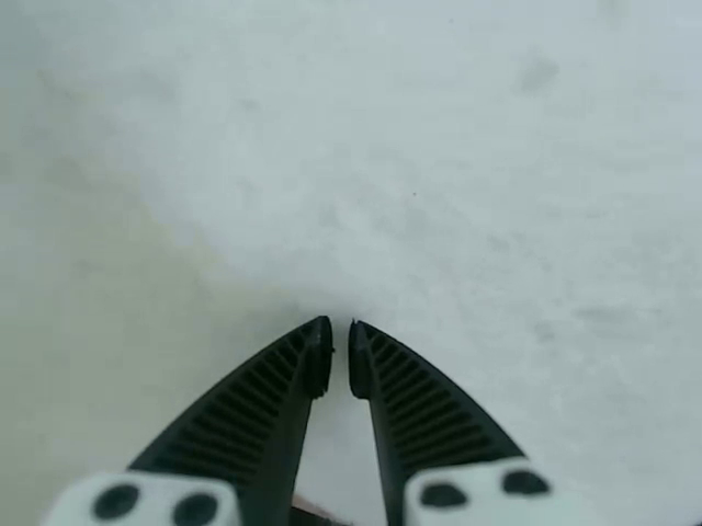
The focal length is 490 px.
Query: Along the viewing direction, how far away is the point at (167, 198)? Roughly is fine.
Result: 12 centimetres
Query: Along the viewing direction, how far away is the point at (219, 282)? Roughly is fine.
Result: 13 centimetres
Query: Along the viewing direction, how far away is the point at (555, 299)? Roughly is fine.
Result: 14 centimetres
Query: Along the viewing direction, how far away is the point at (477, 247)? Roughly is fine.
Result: 13 centimetres
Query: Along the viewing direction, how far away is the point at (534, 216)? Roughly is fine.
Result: 13 centimetres
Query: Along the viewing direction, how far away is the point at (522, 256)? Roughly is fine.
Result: 13 centimetres
